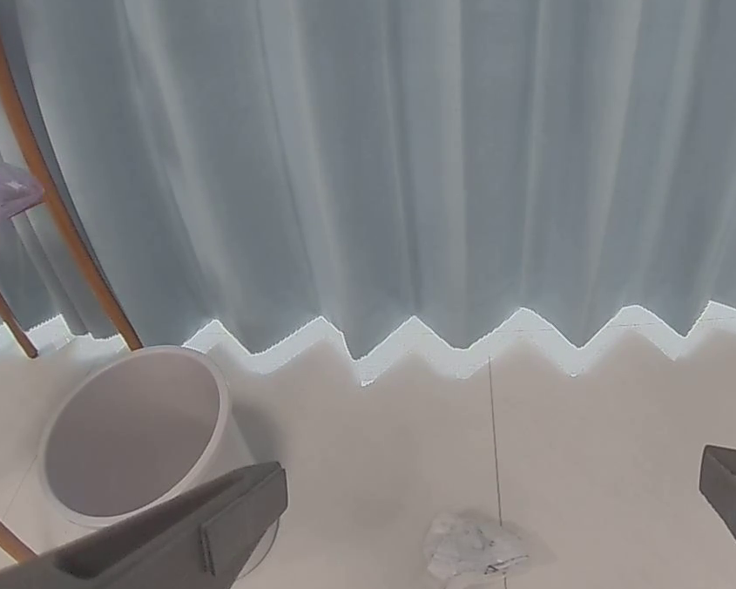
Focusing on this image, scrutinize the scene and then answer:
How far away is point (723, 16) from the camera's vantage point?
0.355 metres

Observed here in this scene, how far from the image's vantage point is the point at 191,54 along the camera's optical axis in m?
0.542

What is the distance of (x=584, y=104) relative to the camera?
0.478 metres

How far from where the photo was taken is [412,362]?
78.5 cm

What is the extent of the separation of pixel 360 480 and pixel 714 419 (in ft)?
1.748

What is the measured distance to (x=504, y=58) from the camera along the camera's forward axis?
0.480 metres

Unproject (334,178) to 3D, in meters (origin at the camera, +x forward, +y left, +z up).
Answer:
(0.591, 0.047, 0.150)

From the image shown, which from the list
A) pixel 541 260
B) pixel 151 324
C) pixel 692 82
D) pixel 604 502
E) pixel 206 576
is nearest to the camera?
pixel 206 576

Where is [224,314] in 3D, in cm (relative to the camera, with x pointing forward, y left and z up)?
(76.4, 23.9, -3.4)

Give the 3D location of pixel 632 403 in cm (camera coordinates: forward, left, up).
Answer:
(60.7, -39.6, -17.9)

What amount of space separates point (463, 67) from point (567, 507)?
56.4 centimetres

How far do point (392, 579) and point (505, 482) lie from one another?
0.641 feet

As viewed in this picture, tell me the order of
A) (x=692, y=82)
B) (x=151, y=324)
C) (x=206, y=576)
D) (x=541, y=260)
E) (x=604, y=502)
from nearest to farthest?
(x=206, y=576), (x=692, y=82), (x=604, y=502), (x=541, y=260), (x=151, y=324)

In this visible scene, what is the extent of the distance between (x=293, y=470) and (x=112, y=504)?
0.828ft

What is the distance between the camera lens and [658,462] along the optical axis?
523 mm

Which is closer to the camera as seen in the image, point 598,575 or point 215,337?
point 598,575

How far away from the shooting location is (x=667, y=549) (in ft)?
1.414

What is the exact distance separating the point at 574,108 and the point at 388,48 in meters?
0.249

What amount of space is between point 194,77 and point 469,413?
615 millimetres

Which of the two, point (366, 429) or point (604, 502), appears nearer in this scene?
point (604, 502)

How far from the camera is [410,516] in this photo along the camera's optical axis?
0.573 meters

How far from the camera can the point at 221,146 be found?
2.049 feet

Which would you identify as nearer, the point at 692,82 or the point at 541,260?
the point at 692,82
